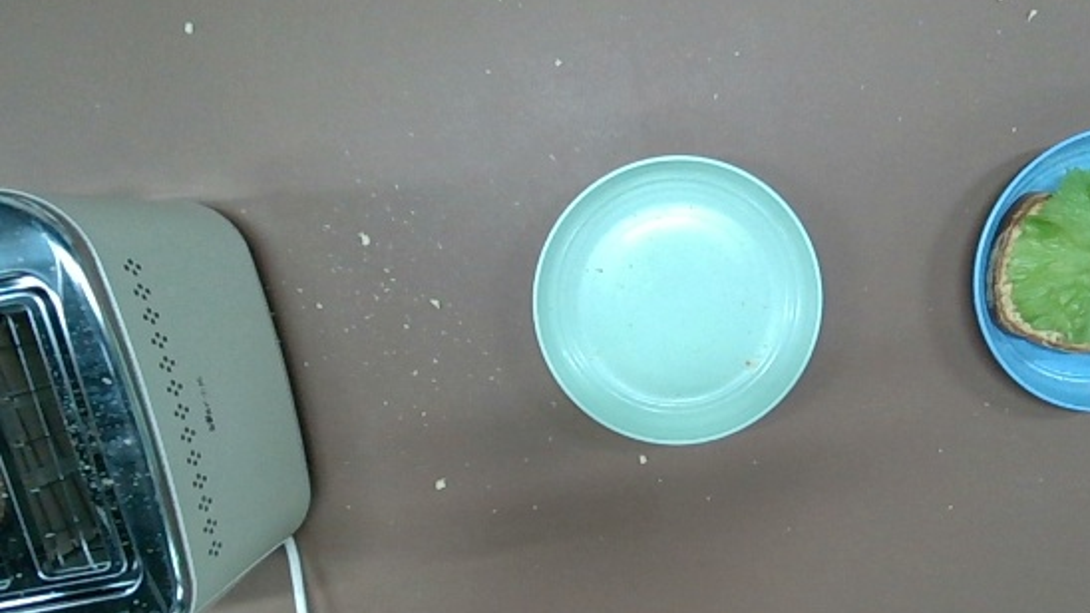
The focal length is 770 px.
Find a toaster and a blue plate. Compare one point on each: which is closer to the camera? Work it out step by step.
Toaster: at (156, 478), depth ≈ 38.5 cm
Blue plate: at (679, 281), depth ≈ 54.3 cm
Depths: 38.5 < 54.3
Answer: toaster
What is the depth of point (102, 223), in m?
0.389
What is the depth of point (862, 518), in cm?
58.1
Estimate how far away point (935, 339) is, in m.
0.559
